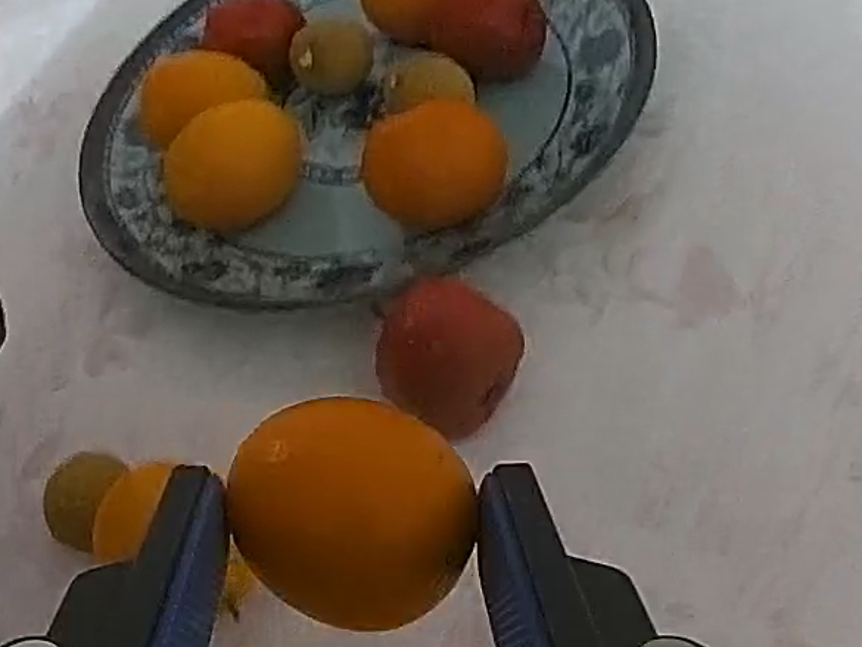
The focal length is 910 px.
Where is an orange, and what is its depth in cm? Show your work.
Location: (351, 507)
Opposite edges: (238, 455), (463, 568)
Apparent span = sqrt((463 - 238)^2 + (568 - 455)^2) = 252 px
Real span ≈ 3.3 cm
Depth = focal length * real span / apparent span = 910 * 3.3 / 252 = 11.9 cm
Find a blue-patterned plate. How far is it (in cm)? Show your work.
Location: (326, 248)
Opposite edges: (88, 217), (644, 0)
Apparent span = sqrt((644 - 88)^2 + (217 - 0)^2) = 597 px
Real span ≈ 17.3 cm
Depth = focal length * real span / apparent span = 910 * 17.3 / 597 = 26.4 cm
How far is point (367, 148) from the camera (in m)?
0.22
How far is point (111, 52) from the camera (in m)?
0.35
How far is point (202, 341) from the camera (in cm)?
23.7
